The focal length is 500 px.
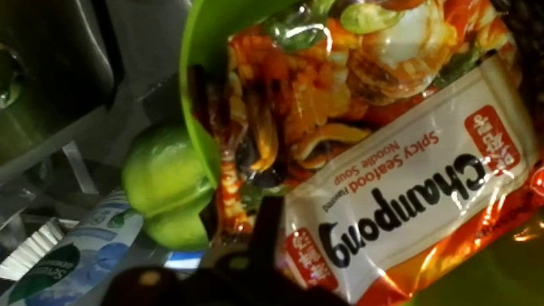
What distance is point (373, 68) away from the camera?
0.192m

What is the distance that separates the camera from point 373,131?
197 mm

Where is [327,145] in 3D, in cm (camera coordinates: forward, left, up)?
(19.9, -2.2, 0.3)

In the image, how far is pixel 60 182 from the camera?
44.1 cm

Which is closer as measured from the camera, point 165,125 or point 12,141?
point 12,141

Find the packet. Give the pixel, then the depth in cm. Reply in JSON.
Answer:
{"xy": [384, 191], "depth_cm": 20.0}

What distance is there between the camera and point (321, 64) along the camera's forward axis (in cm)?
19.4

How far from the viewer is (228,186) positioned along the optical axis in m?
0.197

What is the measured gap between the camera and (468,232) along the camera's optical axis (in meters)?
0.203

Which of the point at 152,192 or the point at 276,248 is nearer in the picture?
the point at 276,248

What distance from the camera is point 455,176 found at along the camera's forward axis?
0.197 metres

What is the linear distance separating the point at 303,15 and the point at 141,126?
0.203 metres

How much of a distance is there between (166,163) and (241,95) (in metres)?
0.092

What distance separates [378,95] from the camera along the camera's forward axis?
0.636 ft

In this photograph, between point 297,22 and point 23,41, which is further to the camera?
point 23,41

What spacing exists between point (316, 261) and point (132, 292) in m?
0.112

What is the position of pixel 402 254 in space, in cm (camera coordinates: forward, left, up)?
(20.3, -5.4, -4.2)

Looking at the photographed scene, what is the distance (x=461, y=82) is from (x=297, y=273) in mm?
101
